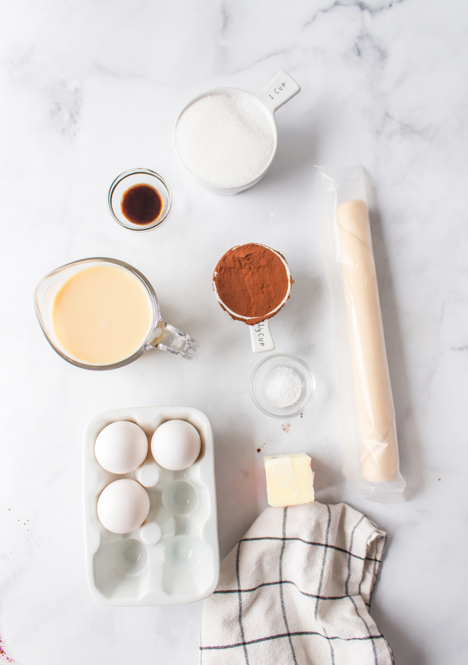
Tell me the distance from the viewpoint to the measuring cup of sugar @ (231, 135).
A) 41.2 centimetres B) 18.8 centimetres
A
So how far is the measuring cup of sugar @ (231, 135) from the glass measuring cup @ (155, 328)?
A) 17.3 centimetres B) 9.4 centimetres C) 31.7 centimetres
A
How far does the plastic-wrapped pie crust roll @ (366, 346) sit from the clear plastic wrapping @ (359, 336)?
1.0 centimetres.
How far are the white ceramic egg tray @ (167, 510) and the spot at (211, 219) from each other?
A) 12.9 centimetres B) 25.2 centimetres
B
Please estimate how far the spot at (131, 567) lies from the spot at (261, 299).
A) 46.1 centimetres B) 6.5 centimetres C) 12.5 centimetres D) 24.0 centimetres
D
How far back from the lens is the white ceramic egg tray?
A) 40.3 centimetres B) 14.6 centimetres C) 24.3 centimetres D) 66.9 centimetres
A
